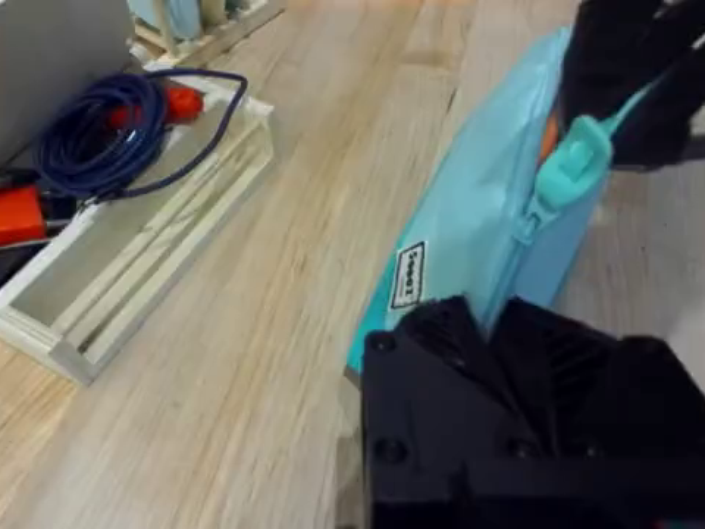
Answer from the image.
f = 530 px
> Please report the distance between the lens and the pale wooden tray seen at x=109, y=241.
~28.6 cm
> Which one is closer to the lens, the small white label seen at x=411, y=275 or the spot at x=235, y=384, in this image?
the small white label seen at x=411, y=275
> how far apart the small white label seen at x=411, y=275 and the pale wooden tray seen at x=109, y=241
~16.6 cm
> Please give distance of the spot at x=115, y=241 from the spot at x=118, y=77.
~9.6 cm
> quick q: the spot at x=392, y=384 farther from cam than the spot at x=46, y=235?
nope
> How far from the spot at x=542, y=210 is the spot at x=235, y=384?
~16.7 cm
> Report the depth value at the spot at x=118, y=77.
~30.6 cm
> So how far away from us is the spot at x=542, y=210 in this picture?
~19.5 cm
